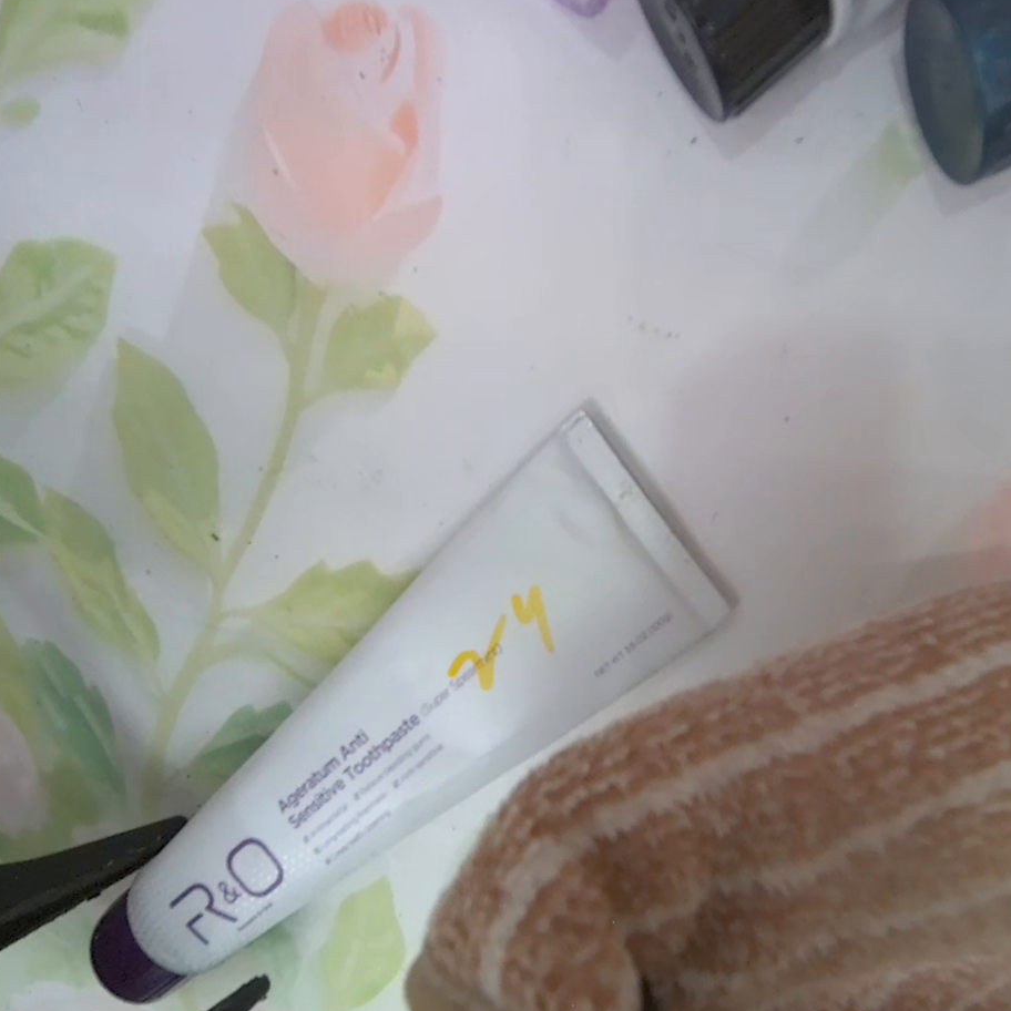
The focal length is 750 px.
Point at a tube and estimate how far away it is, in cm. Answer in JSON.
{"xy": [564, 596], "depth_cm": 16.2}
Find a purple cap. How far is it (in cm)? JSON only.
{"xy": [136, 980], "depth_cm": 17.7}
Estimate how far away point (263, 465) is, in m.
0.171
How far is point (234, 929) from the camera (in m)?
0.176
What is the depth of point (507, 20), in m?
0.135
